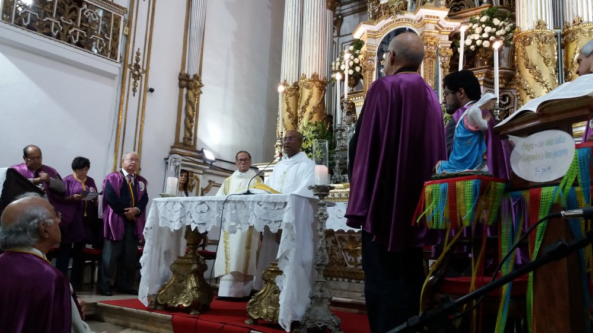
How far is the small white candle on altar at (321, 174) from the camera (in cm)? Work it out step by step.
Endpoints: (321, 164), (321, 185)
True size ≈ 14.4 cm
Size in pixels = 185 − 164 = 21 px
Focal length ≈ 490 px
Depth = focal length × true size / size in pixels = 490 × 14.4 / 21 = 336.0 cm
